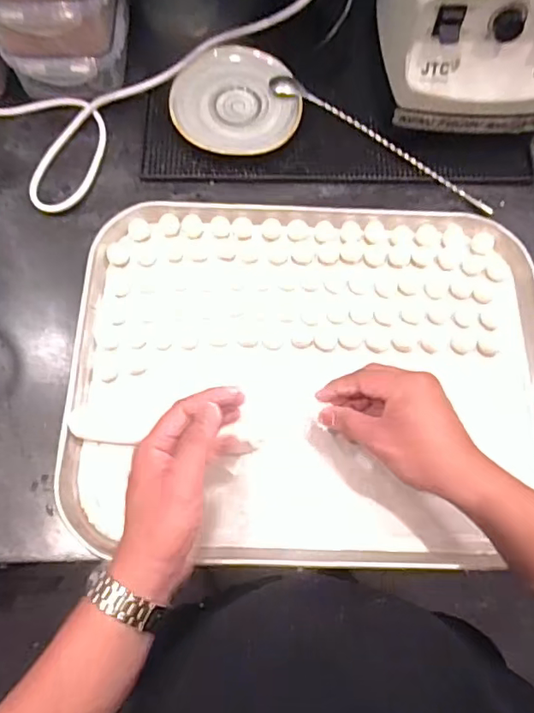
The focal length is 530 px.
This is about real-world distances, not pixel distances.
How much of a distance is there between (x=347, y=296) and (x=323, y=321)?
0.129 feet

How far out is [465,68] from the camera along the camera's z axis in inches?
20.50

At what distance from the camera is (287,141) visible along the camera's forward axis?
60.7 cm

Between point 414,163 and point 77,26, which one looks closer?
point 77,26

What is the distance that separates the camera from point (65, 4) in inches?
20.22

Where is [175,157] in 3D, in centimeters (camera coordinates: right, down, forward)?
(-10.3, -22.6, 60.2)

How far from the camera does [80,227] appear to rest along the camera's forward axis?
0.581 m

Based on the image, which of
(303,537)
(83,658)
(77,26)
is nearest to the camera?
(83,658)

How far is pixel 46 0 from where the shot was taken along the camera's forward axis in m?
0.508

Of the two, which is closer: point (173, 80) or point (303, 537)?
point (303, 537)

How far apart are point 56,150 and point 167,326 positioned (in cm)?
24.9

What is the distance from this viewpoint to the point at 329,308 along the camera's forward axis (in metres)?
0.559

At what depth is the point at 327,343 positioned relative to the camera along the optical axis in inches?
21.41

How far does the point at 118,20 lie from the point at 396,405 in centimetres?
51.4

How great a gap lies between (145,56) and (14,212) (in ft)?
0.862

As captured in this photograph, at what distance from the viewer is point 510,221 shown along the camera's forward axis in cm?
59.7

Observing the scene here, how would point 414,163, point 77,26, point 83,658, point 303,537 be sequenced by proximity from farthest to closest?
point 414,163
point 77,26
point 303,537
point 83,658

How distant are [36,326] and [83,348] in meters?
0.062

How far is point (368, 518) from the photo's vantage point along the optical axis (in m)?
0.482

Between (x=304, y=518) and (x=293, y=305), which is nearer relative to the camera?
(x=304, y=518)

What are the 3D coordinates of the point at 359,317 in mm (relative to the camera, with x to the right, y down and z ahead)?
(97, -41, 555)

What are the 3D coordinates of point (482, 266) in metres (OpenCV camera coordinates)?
(0.233, -0.097, 0.574)

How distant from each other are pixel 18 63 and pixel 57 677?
587mm
